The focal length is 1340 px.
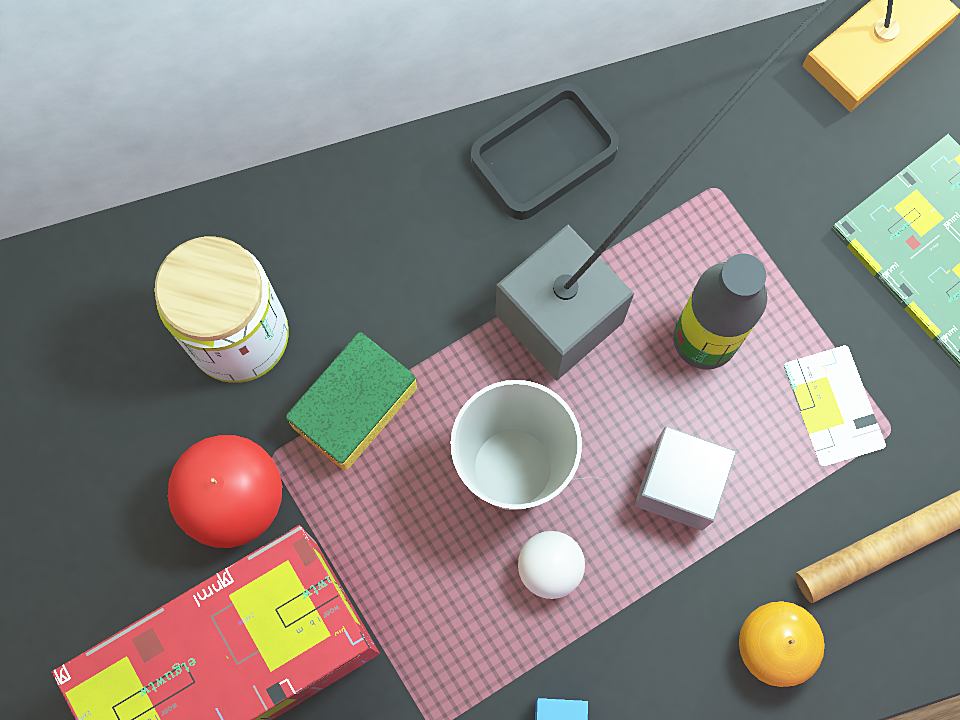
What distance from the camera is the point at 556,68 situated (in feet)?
4.650

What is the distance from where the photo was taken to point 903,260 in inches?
41.93

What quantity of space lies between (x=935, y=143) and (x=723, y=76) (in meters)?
0.182

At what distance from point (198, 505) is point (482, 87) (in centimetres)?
63.1

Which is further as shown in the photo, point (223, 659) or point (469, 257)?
point (469, 257)

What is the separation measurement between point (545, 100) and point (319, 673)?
1.609 feet

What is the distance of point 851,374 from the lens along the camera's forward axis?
1051 mm

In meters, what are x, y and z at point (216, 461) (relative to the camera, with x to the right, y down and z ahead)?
(-0.189, 0.073, 0.959)

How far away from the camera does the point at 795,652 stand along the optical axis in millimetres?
944

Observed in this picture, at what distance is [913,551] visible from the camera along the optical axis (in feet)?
3.290

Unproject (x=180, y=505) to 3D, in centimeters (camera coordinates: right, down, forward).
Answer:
(-21.4, 10.4, 96.0)

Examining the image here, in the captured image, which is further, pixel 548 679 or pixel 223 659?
pixel 548 679

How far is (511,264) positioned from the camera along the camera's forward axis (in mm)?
1075

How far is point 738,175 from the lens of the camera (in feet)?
3.592

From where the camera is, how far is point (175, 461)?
3.395ft

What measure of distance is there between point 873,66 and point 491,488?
0.464m

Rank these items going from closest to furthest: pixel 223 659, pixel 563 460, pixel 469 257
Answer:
pixel 223 659
pixel 563 460
pixel 469 257
